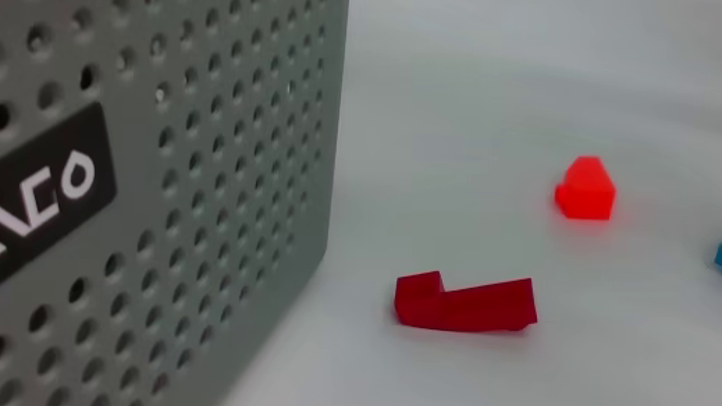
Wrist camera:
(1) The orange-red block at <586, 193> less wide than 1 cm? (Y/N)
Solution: N
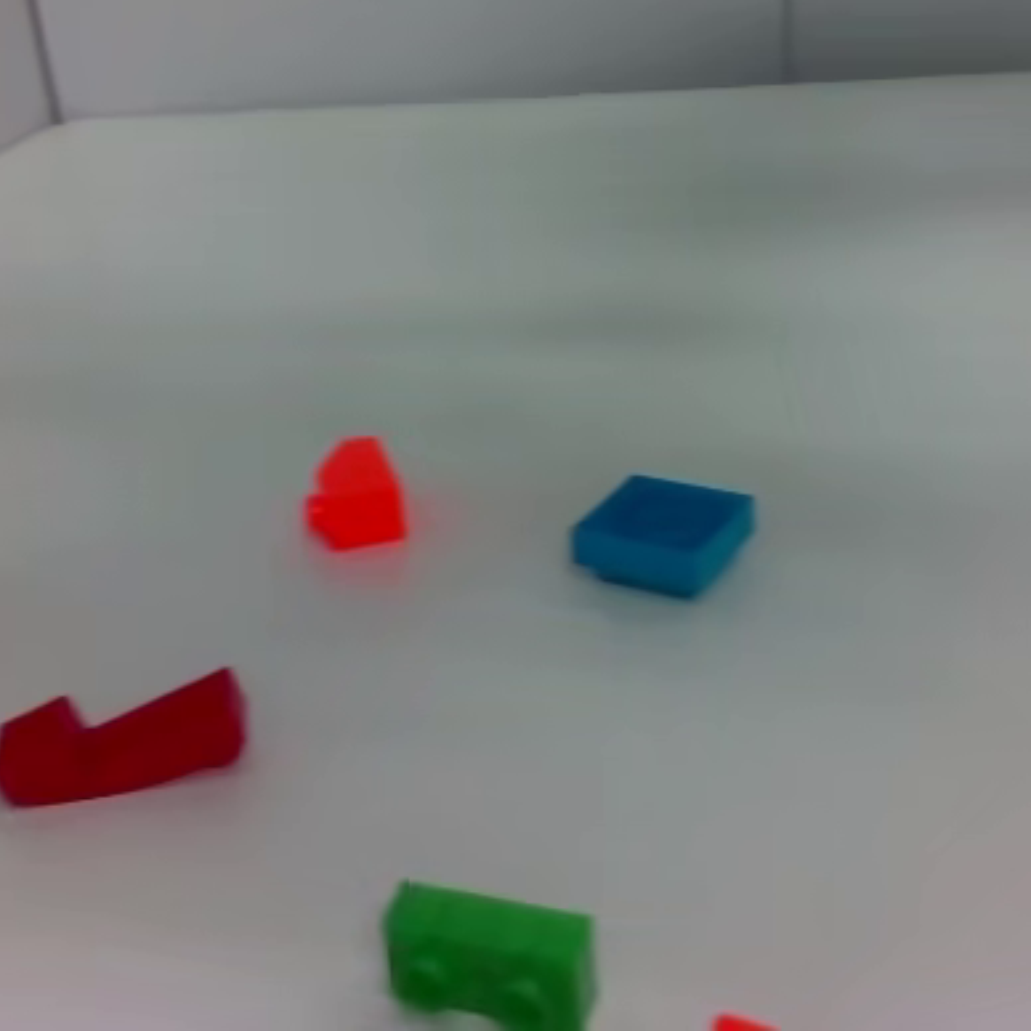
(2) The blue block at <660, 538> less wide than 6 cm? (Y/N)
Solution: Y
